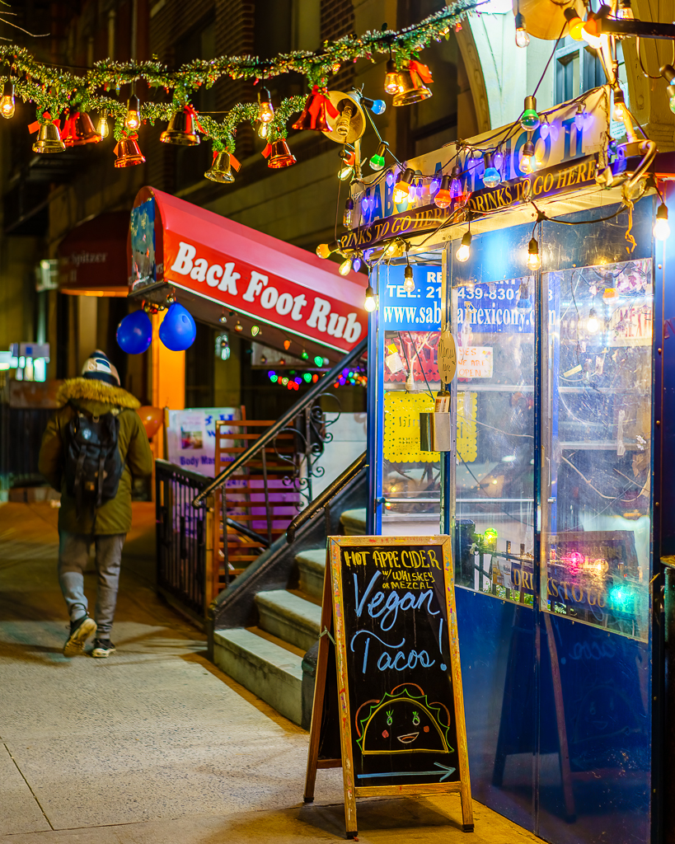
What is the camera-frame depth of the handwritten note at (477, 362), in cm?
518.0
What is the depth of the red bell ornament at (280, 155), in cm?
658.2
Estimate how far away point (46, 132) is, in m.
6.660
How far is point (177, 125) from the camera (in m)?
6.512
